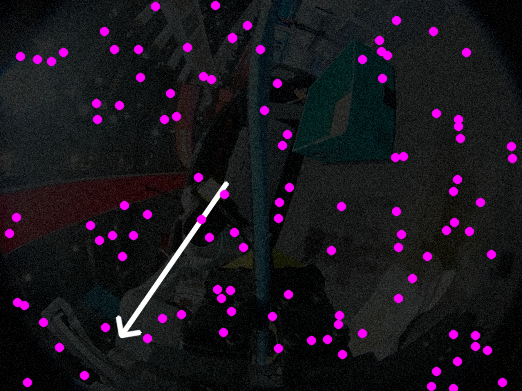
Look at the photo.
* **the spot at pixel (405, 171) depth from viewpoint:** 26.2cm.
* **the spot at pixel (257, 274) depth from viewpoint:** 6.9cm.
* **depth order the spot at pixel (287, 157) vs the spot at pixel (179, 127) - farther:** The spot at pixel (179, 127).
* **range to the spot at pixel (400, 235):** 23.7cm.
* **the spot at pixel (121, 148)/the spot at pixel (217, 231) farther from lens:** The spot at pixel (121, 148).
